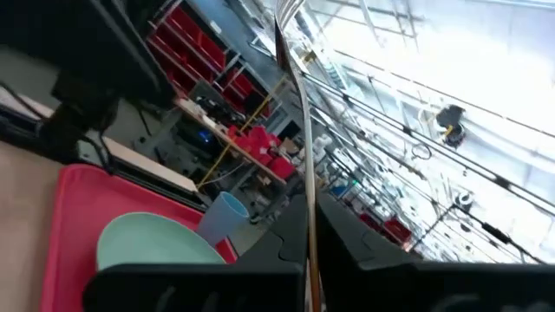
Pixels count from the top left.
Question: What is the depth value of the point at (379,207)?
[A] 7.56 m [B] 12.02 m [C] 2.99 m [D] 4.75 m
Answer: D

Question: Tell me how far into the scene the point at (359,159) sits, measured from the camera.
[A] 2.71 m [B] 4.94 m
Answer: B

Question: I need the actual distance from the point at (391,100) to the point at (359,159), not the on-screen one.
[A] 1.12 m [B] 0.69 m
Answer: A

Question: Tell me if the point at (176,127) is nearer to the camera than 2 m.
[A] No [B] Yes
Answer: A

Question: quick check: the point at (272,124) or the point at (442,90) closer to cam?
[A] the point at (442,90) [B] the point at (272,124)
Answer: A

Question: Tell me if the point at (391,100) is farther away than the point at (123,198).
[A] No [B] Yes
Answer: B

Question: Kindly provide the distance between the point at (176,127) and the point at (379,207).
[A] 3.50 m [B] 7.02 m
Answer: A

